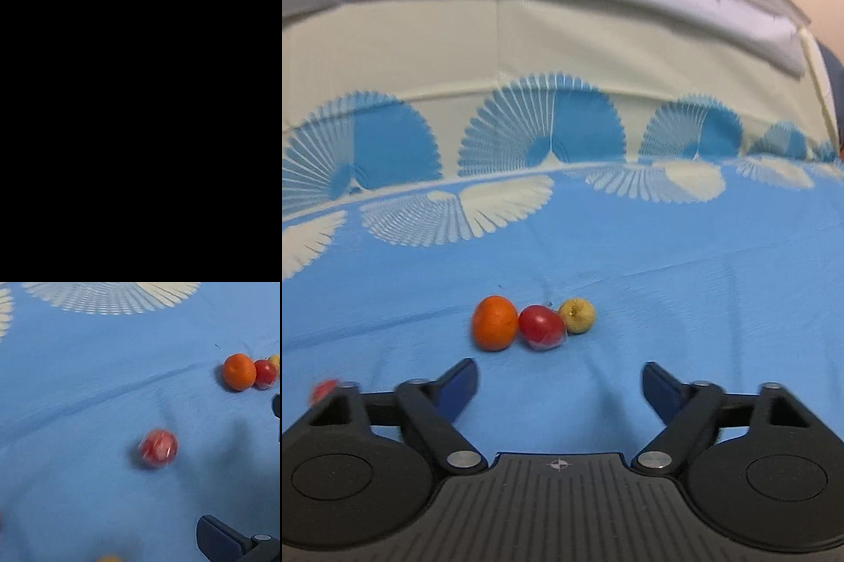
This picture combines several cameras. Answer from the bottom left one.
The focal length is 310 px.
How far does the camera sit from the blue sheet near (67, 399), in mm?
About 289 mm.
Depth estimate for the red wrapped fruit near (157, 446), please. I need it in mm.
About 237 mm.
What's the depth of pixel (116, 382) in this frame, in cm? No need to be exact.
About 30 cm.
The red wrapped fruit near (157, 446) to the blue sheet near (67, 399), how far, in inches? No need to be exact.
About 4 in.
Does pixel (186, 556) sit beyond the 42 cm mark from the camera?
No.
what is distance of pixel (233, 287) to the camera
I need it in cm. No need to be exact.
About 43 cm.
